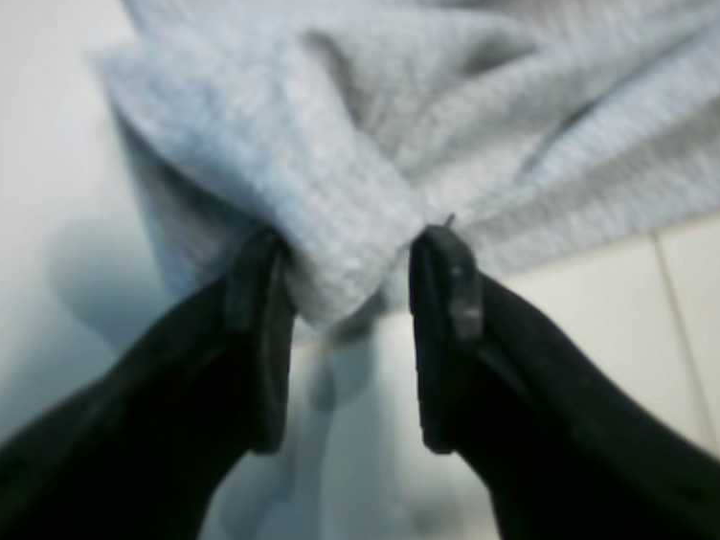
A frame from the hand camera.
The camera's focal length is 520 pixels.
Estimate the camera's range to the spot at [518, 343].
About 0.07 metres.
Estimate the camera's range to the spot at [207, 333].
About 0.08 metres.
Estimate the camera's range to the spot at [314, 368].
About 0.15 metres.
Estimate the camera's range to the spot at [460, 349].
About 0.08 metres.
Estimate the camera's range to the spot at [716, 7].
About 0.16 metres.
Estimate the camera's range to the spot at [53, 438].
About 0.06 metres.
